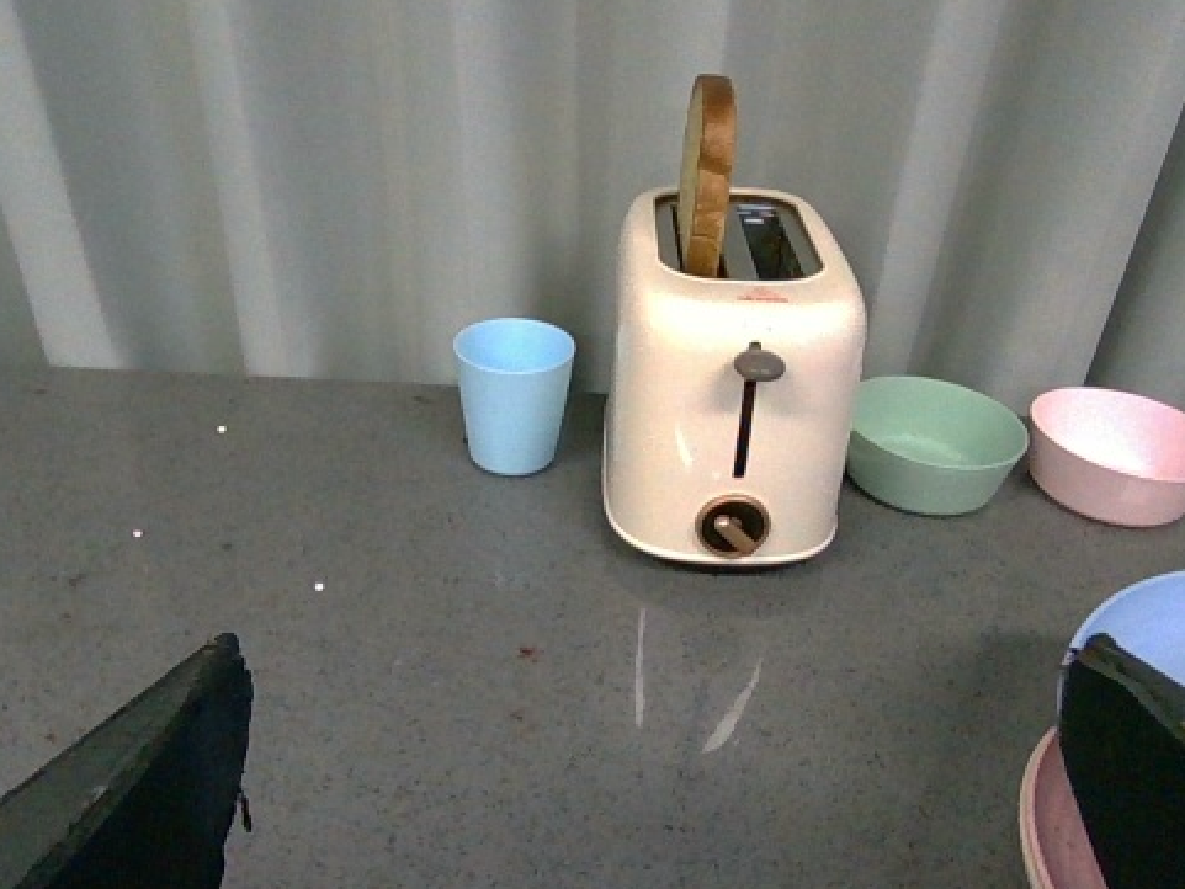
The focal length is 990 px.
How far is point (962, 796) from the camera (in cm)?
43.9
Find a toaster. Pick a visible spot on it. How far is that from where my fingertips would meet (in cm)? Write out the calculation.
Where the fingertips would meet: at (649, 672), depth ≈ 10.2 cm
Toaster: at (737, 365), depth ≈ 47.4 cm
Forward = object depth − fingertip depth = 47.4 − 10.2 = 37.2 cm
Right of the fingertips ≈ 7.5 cm
Down from the fingertips ≈ -6.9 cm
Straight-line distance = √(forward² + right² + down²) = √(37.2² + 7.5² + (-6.9)²) = 38.6 cm
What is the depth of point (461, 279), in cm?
72.2
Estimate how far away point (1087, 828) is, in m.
0.096
